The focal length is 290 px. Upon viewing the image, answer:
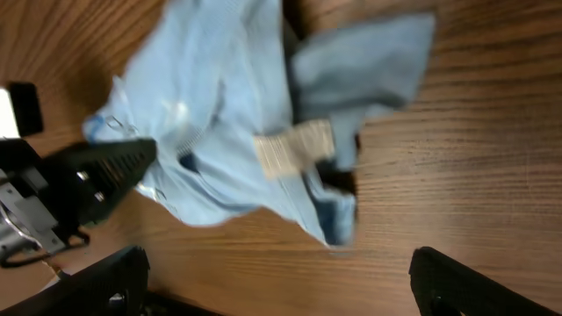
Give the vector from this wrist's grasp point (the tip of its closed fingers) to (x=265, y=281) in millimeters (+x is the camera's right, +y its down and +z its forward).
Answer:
(-16, 119, 255)

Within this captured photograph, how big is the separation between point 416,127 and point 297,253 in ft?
0.586

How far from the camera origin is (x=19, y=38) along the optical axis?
0.294m

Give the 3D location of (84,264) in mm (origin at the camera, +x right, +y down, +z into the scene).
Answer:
(-488, 272, 710)

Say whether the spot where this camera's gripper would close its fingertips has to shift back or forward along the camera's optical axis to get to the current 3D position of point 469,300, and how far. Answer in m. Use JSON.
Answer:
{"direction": "back", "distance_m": 0.028}

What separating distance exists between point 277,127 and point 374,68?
68 millimetres

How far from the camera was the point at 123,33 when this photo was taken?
229 mm

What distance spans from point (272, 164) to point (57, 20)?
24.1cm

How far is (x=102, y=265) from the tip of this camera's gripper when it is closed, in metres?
0.051

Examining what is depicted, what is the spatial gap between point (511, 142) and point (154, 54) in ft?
0.779

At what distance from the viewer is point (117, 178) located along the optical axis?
0.236 meters

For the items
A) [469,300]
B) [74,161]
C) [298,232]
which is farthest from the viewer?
[298,232]

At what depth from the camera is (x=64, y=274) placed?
34.44 inches

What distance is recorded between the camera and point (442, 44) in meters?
0.141

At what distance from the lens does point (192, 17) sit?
7.26 inches

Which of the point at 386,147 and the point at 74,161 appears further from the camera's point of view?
the point at 74,161

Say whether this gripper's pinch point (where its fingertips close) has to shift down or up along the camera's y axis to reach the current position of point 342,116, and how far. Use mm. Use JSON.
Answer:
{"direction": "up", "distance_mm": 60}

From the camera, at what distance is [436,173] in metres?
0.179

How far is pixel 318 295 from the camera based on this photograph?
0.316m

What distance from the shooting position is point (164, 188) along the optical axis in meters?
0.270

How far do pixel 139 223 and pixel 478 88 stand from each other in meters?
0.435

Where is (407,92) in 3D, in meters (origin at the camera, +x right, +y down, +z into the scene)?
(0.073, -0.036, 0.160)

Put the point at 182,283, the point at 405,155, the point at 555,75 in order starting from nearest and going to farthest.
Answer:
the point at 555,75 → the point at 405,155 → the point at 182,283

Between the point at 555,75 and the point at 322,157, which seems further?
the point at 322,157

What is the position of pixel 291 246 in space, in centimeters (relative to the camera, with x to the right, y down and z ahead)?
(1.4, 9.0, 28.7)

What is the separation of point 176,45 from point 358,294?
278mm

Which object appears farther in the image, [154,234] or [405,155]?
[154,234]
